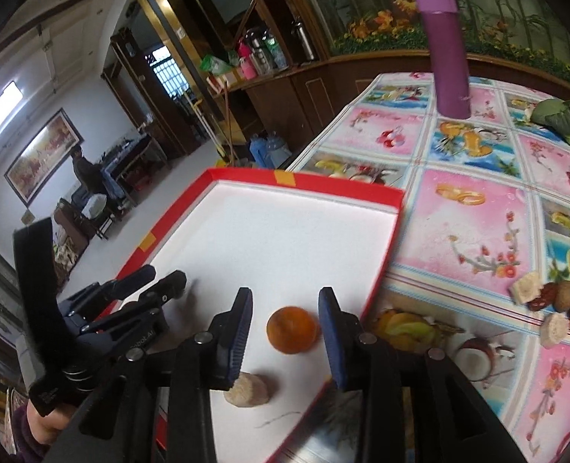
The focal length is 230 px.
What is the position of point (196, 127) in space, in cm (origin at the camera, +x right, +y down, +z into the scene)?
(-150.0, -177.7, 348.3)

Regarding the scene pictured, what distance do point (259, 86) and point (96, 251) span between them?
123.05 inches

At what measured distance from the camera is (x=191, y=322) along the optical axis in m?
0.185

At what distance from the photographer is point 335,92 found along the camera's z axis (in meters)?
1.219

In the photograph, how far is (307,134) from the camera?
1.454m

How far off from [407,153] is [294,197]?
0.151m

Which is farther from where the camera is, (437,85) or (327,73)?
(327,73)

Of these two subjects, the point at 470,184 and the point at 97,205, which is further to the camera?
the point at 97,205

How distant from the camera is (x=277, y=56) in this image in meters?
1.237

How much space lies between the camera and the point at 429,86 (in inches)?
13.29

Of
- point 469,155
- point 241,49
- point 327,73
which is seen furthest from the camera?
point 241,49

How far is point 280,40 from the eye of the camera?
42.72 inches

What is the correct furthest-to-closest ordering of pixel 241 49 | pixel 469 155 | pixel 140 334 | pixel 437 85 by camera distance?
pixel 241 49, pixel 437 85, pixel 469 155, pixel 140 334

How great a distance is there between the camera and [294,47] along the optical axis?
44.61 inches

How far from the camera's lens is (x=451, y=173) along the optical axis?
198 millimetres

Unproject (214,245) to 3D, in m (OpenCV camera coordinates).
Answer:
(-0.074, 0.014, 0.240)

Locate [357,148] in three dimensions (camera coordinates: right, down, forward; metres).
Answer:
(0.094, -0.109, 0.282)

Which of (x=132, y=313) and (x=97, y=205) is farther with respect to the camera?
(x=97, y=205)

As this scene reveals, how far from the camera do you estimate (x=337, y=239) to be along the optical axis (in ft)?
0.632

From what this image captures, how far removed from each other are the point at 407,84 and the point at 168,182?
3.143 m

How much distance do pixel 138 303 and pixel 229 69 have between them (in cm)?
189.0

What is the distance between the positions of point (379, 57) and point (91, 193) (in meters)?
3.570

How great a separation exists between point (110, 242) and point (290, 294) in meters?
3.308
